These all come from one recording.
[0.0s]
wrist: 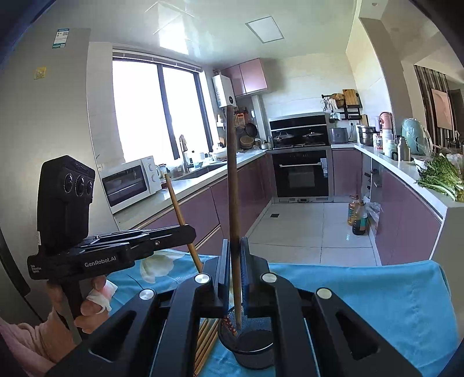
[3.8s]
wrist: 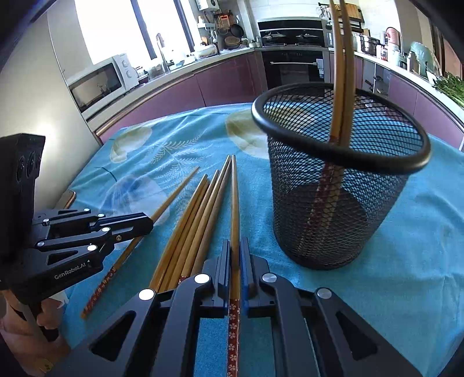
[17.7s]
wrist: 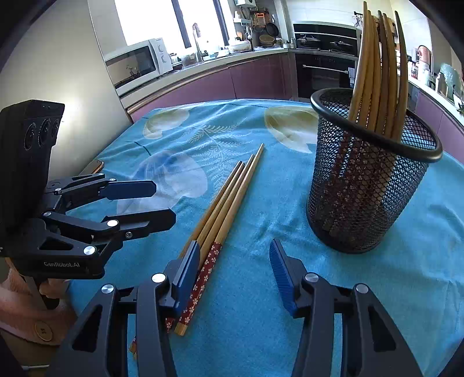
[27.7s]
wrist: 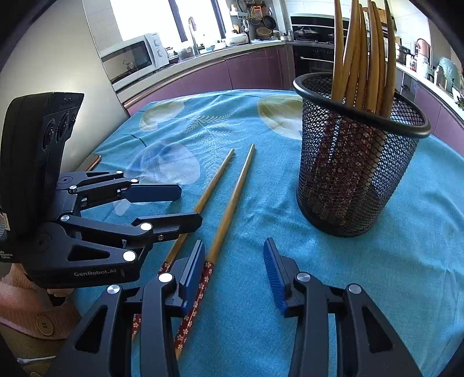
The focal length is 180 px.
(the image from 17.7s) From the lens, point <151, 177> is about 23 centimeters away.
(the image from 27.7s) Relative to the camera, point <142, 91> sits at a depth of 55 centimeters.
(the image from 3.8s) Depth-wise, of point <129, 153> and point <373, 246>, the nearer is point <373, 246>.
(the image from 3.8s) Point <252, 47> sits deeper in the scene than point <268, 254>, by 146 centimeters.
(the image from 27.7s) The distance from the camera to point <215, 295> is 11 centimeters.
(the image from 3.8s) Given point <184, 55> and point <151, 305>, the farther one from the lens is point <184, 55>.
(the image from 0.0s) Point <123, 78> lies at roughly 117 centimeters from the camera.
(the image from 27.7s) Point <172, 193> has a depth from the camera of 17 centimeters.
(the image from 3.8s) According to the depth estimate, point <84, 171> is 33 centimeters from the camera.
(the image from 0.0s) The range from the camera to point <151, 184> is 105 centimeters.
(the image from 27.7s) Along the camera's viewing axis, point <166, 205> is 18 centimeters out.
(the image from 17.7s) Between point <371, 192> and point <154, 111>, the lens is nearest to point <371, 192>.
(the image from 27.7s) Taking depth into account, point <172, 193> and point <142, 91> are 65 centimeters apart.
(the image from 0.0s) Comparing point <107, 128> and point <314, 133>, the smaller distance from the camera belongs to point <107, 128>.
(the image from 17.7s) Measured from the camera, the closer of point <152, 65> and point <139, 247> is point <139, 247>.
